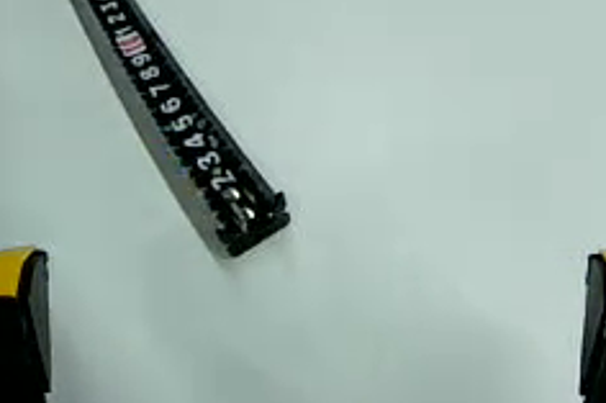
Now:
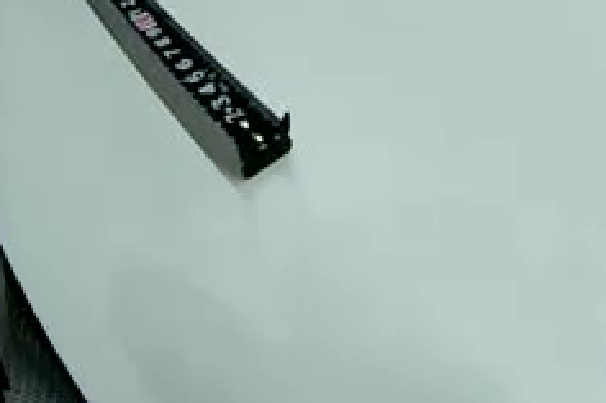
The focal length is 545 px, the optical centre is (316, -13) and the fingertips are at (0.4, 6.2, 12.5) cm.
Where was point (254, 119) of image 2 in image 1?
[245, 187]
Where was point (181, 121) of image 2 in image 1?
[162, 173]
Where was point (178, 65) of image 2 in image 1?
[164, 106]
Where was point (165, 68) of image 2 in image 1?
[148, 109]
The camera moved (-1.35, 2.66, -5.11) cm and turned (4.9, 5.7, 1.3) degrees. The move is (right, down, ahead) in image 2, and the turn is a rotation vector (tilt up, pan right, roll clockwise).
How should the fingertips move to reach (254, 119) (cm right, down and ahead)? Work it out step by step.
Same point in image 1: (245, 187)
Lens distortion: small
Corrected for the turn = (245, 187) rotated by (-4.9, -5.7, -1.3) degrees = (191, 248)
Shift in y = 248 - 119 = 129 px
Pixels from centre = 248 - (-13) = 261 px
Depth = (focal length × move down - pixels from centre × move ahead) / shift = (545 × 2.66 - 261 × (-5.11)) / 129 = (1449.7 - (-1333.71)) / 129 = 2783.41 / 129 = 21.6 cm
Right of the camera ≈ -2.5 cm
Down from the camera ≈ 5.4 cm
From the fingertips = (right, down, depth) - fingertips = (-2.5, 5.4, 21.6) - (0.4, 6.2, 12.5) = (-2.9, -0.8, 9.1) cm
Between the fingers? no
